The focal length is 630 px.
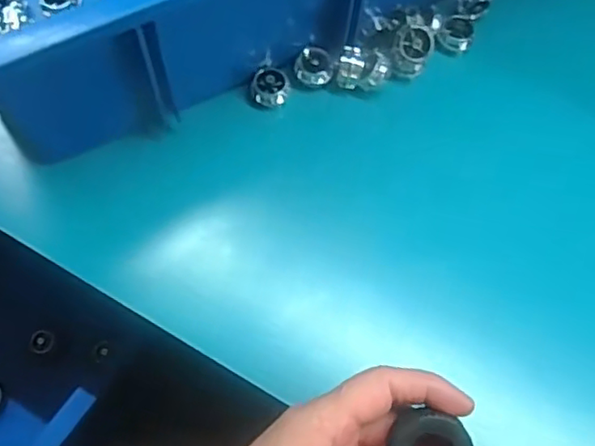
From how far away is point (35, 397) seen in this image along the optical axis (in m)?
0.560

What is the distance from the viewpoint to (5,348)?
0.574m

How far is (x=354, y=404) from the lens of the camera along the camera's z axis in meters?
0.266

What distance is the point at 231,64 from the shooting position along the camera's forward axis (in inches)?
15.92

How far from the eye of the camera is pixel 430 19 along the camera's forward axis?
1.408 ft

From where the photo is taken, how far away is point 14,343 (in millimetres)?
575

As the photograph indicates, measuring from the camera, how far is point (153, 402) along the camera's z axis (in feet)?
1.880

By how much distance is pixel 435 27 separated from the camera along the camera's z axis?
16.97 inches

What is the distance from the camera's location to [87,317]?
570 mm
